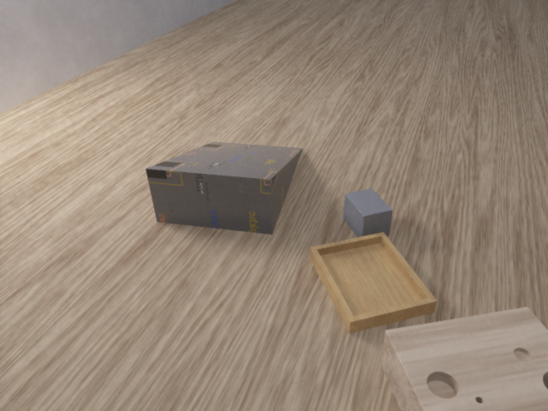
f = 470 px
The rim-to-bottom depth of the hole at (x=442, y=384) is 1 cm.
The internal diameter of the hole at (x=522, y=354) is 1 cm.
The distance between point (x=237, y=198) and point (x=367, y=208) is 12 cm.
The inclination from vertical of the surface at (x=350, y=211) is 0°.
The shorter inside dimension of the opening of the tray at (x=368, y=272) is 6 cm.
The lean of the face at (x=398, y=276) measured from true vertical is 89°.
